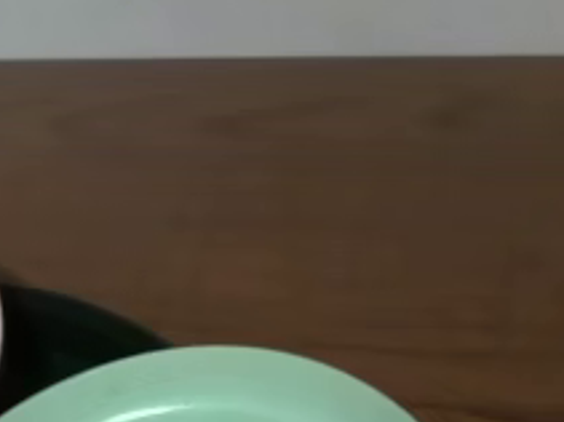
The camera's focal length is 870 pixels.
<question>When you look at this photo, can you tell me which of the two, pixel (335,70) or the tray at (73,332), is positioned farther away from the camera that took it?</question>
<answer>Pixel (335,70)</answer>
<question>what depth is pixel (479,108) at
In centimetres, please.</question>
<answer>Around 52.7 cm</answer>
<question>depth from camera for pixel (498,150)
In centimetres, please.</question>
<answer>Around 48.7 cm</answer>
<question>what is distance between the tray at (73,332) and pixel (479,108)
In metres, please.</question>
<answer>Around 0.279 m</answer>
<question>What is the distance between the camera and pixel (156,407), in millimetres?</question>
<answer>Around 308 mm</answer>
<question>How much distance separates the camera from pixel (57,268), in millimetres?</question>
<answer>Around 417 mm</answer>
